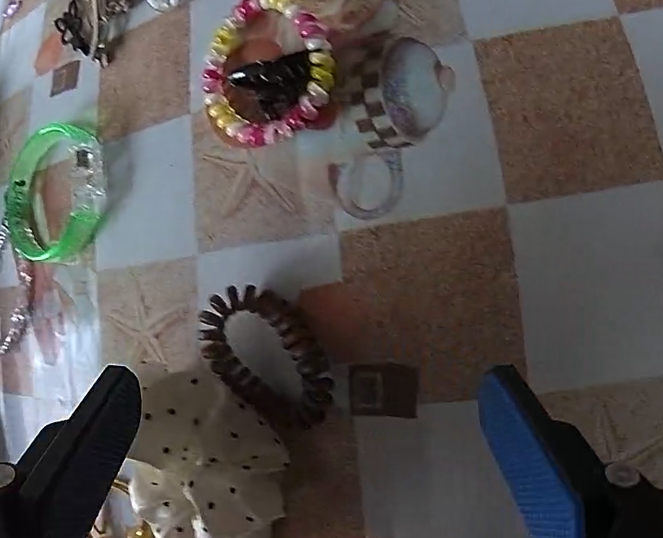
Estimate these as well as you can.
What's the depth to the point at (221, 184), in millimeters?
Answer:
210 millimeters
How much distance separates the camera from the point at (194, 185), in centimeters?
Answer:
21.5 centimeters
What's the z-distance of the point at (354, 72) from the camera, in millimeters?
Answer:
192 millimeters
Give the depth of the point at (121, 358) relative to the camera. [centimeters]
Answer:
22.5 centimeters
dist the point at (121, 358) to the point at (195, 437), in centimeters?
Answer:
8.3 centimeters
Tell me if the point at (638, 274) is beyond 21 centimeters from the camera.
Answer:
no
